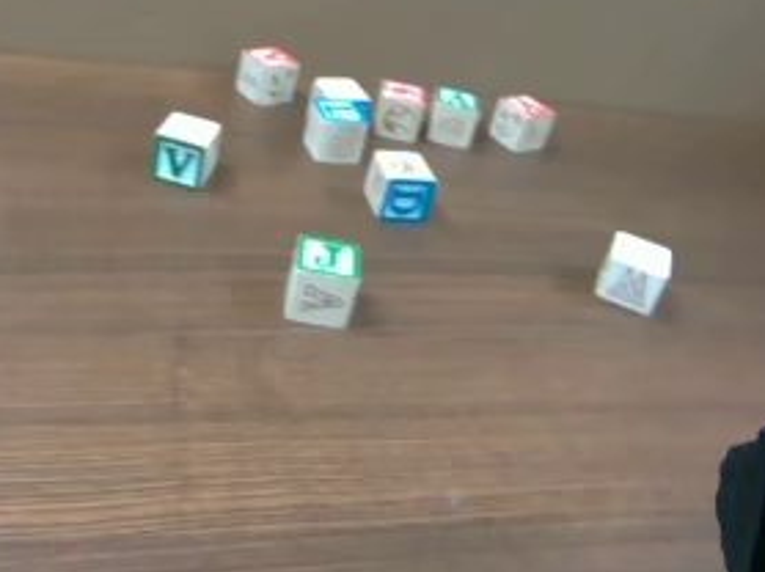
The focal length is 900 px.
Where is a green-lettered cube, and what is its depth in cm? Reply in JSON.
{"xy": [323, 290], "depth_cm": 41.3}
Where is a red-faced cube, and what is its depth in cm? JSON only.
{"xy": [524, 116], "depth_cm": 61.9}
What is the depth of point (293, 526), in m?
0.32
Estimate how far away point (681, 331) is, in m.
0.48
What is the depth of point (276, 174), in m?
0.53
